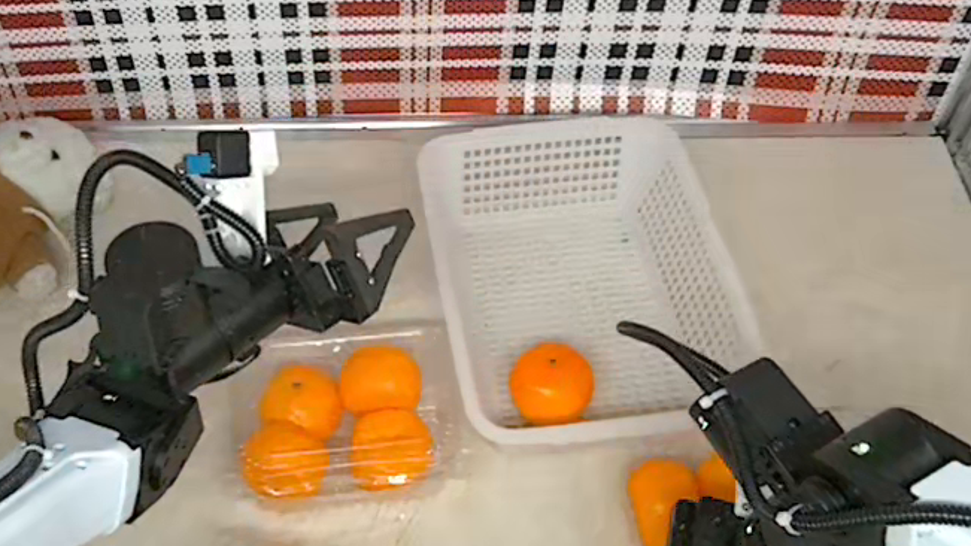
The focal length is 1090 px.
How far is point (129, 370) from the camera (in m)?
0.672
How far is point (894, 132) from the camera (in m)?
1.264
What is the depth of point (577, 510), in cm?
94.7
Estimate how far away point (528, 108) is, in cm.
128.2
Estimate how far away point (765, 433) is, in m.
0.661
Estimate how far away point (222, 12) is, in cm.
117.5
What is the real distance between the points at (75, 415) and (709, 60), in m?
0.855
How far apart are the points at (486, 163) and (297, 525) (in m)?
0.404
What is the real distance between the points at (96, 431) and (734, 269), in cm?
59.2
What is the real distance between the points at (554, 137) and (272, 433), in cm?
40.9
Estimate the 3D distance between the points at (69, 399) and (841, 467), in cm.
44.4
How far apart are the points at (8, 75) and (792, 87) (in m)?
0.891
